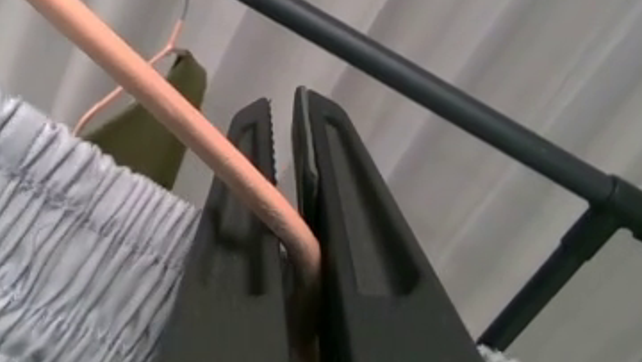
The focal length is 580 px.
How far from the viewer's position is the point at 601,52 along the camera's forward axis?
1024mm

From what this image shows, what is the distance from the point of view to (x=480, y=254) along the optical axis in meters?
1.21

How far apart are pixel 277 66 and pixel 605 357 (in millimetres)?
880

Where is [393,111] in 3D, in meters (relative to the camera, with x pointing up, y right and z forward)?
(0.131, 0.128, 1.090)

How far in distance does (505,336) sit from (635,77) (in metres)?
0.71

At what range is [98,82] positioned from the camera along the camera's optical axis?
1054 millimetres

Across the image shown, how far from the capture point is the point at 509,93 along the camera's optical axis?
1.06 metres

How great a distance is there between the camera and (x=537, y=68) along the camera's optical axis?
3.409 ft

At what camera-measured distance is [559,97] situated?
3.468ft

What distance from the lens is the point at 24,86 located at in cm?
109.5

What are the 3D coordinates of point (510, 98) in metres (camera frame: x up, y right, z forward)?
(0.146, 0.325, 1.054)

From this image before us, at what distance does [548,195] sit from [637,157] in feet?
0.51

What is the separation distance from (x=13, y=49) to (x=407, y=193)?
2.762 ft

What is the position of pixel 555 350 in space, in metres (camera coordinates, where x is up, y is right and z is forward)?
(-0.339, 0.465, 1.277)

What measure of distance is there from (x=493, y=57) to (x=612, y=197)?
631mm

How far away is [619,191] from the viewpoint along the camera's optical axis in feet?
1.48

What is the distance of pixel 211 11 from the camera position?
3.373 feet

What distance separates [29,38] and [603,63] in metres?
1.06
